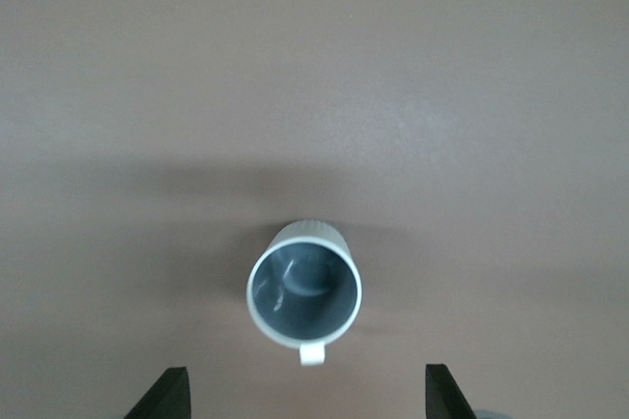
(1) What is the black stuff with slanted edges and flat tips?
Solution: It is the fingers of the gripper.
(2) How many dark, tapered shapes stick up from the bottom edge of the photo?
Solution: Two
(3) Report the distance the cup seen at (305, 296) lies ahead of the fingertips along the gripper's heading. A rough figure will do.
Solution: 211 millimeters.
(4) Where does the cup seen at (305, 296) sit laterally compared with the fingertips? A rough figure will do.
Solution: Left 14 millimeters.
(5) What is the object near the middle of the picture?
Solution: A white mug
